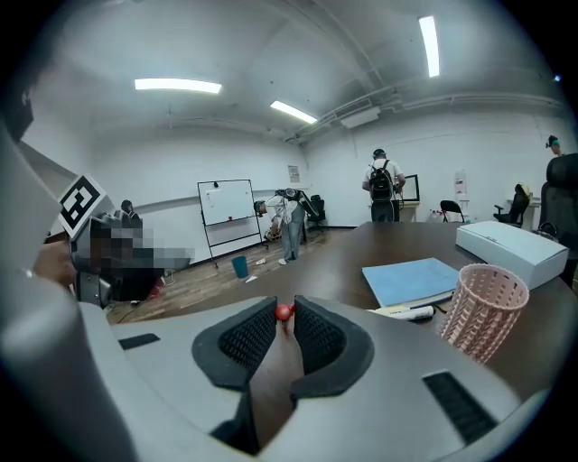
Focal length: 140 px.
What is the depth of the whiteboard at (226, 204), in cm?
318.6
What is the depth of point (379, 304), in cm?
19.2
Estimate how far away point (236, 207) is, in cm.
305.9
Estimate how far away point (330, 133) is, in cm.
362.3
